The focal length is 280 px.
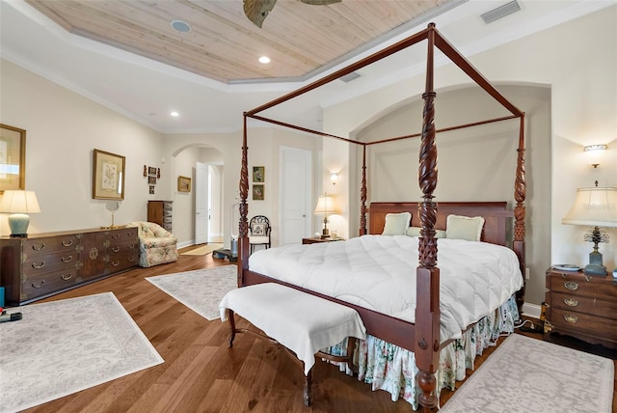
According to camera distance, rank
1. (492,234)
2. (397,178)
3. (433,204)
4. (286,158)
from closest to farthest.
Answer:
(433,204), (492,234), (397,178), (286,158)

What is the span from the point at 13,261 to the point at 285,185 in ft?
14.6

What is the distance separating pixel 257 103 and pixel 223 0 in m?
2.43

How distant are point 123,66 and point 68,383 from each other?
12.1 ft

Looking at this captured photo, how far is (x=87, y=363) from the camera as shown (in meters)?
2.05

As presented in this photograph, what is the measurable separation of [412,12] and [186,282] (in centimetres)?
445

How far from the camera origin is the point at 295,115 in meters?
5.65

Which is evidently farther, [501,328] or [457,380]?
[501,328]

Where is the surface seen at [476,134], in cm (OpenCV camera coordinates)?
(212, -90, 357)

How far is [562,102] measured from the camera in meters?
2.68

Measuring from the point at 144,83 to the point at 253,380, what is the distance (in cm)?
436

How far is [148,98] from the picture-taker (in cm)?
487

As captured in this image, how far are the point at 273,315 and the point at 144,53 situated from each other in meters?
3.79

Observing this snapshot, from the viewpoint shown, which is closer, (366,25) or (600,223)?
(600,223)

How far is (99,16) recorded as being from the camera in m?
2.95

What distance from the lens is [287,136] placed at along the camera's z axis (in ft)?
21.5

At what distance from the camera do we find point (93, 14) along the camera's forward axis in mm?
2924

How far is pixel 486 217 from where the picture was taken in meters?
3.32

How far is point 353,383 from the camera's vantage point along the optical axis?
6.18ft

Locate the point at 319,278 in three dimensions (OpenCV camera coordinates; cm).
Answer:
(8, 52, 206)

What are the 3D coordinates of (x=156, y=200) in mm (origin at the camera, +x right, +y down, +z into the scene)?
(-3485, -144, 6520)

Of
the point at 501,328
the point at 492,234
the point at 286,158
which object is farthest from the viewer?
the point at 286,158

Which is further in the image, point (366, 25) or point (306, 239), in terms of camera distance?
point (306, 239)
